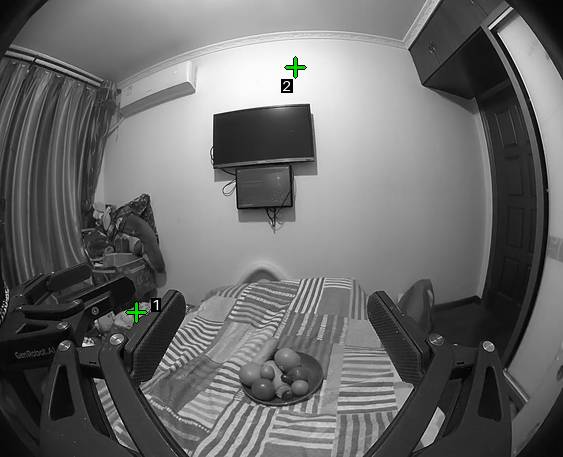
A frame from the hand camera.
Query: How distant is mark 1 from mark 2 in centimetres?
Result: The estimated distance from mark 1 to mark 2 is 207 centimeters.
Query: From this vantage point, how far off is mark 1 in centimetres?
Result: Mark 1 has a depth from the camera of 102 centimeters.
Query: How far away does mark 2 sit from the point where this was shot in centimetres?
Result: The distance from the camera to mark 2 is 137 centimeters.
